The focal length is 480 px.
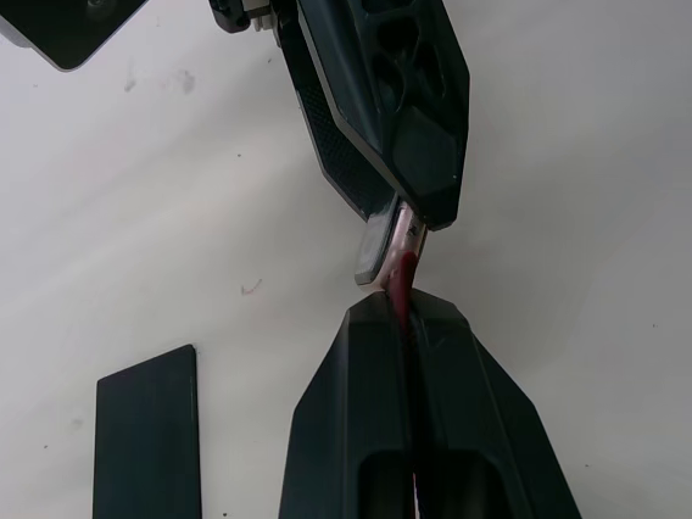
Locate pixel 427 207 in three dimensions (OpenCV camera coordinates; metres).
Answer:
(0.015, -0.010, 0.091)

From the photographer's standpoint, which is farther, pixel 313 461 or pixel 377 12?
pixel 377 12

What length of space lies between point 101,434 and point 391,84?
214 millimetres

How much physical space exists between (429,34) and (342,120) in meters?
0.023

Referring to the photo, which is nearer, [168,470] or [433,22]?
[433,22]

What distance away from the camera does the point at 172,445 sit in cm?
20.2

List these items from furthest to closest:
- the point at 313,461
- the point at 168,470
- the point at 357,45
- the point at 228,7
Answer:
the point at 168,470 → the point at 228,7 → the point at 357,45 → the point at 313,461

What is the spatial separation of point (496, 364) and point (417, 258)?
31 millimetres

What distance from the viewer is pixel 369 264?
0.341ft

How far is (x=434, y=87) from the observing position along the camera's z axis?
0.090m

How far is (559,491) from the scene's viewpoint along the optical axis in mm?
57

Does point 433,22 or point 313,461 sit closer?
point 313,461

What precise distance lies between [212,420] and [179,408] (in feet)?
0.062

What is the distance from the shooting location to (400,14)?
8.7 cm

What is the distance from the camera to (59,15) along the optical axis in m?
0.122

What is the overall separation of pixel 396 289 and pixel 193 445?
149mm

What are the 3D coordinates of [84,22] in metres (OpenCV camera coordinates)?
(-0.069, -0.063, 0.127)

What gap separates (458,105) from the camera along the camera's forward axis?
0.091 m

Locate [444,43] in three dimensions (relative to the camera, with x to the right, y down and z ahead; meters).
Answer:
(0.018, -0.041, 0.090)

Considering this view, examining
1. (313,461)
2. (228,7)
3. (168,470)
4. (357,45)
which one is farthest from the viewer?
(168,470)

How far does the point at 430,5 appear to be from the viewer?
89 mm

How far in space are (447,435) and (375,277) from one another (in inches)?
1.81

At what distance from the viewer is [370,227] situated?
116mm
